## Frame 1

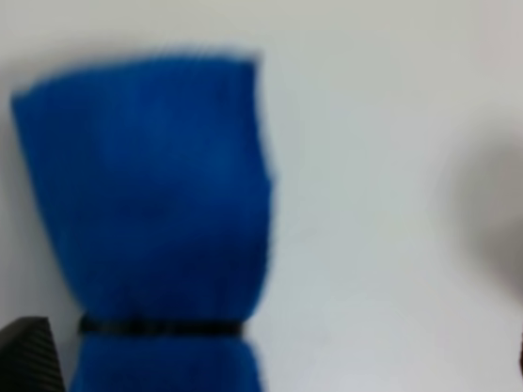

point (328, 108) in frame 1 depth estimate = 240 millimeters
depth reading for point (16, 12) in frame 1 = 198 millimeters
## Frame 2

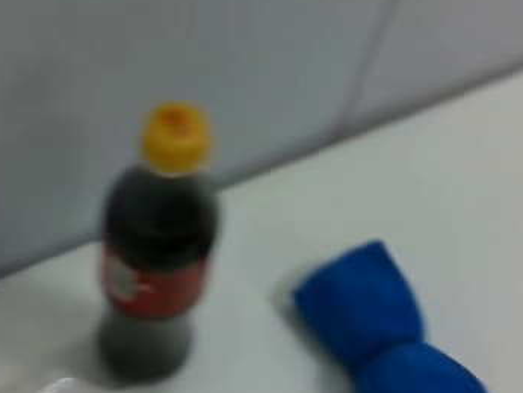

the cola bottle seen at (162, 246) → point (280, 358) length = 193 millimeters
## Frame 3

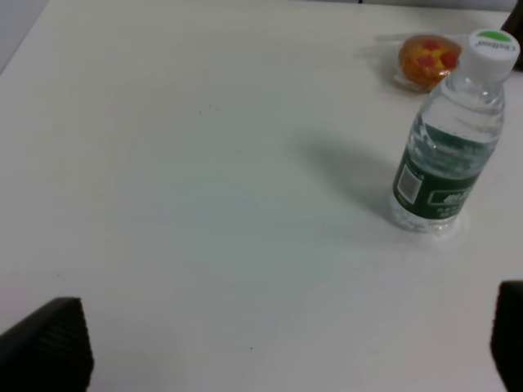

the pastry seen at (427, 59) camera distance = 505 millimeters
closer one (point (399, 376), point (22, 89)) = Point (399, 376)
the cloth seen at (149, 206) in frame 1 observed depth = 201 millimeters
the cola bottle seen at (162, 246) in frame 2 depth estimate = 434 millimeters
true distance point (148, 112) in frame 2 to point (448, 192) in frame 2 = 279 millimeters
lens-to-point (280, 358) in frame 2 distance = 598 millimeters
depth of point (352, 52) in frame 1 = 248 millimeters
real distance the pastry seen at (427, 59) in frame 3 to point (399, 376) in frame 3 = 315 millimeters
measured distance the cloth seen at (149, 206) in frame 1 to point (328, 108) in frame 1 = 88 millimeters
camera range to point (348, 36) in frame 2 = 622 millimeters
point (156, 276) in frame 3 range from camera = 398 millimeters
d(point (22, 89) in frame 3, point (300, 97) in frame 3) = 296 millimeters
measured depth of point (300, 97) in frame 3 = 531 millimeters
